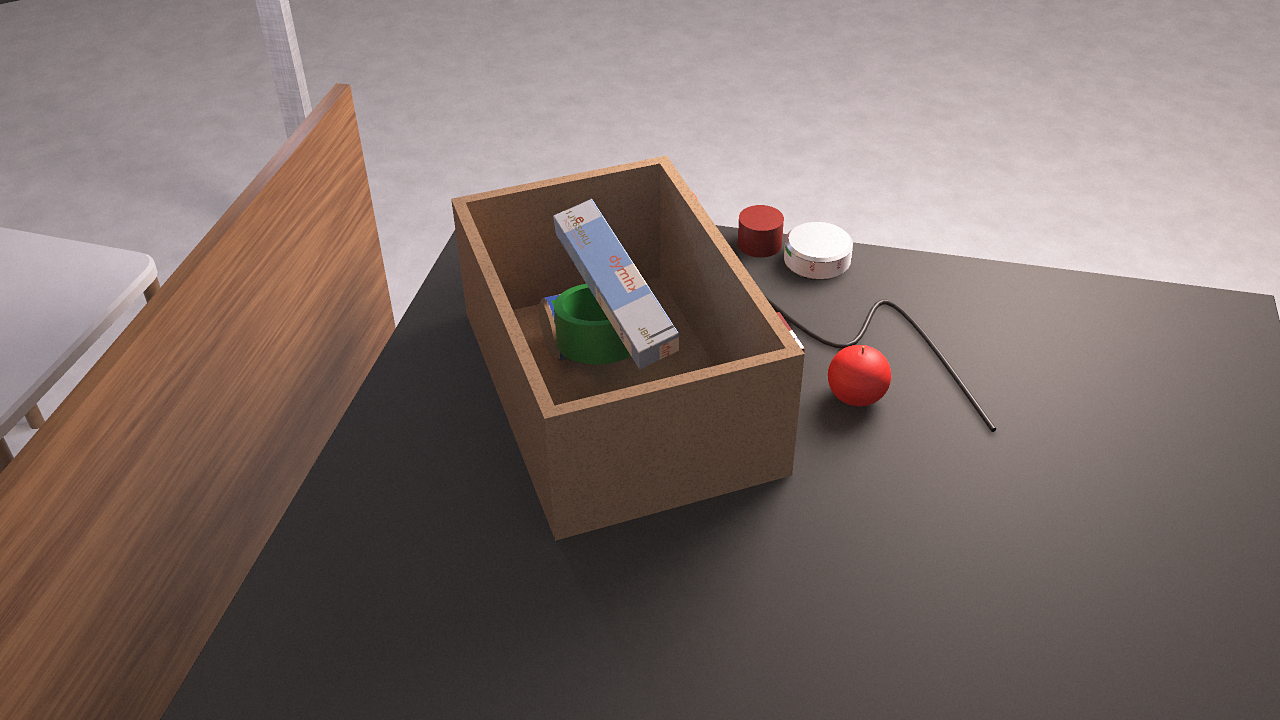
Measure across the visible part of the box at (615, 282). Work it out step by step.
Physical span: about 5.3 cm
Endpoints: (594, 296), (636, 270)
Apparent span = sqrt((636 - 594)^2 + (296 - 270)^2) = 49 px
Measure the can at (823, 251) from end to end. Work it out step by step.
Physical span: about 8.3 cm
Endpoints: (784, 251), (851, 251)
Apparent span = 851 - 784 = 67 px
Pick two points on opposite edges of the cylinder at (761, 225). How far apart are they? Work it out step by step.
Physical span: about 6.8 cm
Endpoints: (761, 205), (761, 257)
Apparent span = 257 - 205 = 52 px
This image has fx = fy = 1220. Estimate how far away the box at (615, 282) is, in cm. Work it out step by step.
Distance = focal length * physical span / apparent span = 1220 * 5.3 / 49 = 132.0 cm
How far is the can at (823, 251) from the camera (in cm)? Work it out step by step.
Distance = focal length * physical span / apparent span = 1220 * 8.3 / 67 = 151.1 cm
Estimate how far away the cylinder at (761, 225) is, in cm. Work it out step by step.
Distance = focal length * physical span / apparent span = 1220 * 6.8 / 52 = 159.5 cm
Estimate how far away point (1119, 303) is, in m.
1.494
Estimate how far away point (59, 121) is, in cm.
319.1
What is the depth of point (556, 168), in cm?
299.2
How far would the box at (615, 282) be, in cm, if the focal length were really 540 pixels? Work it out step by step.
Distance = focal length * physical span / apparent span = 540 * 5.3 / 49 = 58.4 cm
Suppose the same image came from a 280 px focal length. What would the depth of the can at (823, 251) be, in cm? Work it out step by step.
Distance = focal length * physical span / apparent span = 280 * 8.3 / 67 = 34.7 cm
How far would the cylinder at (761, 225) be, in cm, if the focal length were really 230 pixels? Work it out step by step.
Distance = focal length * physical span / apparent span = 230 * 6.8 / 52 = 30.1 cm
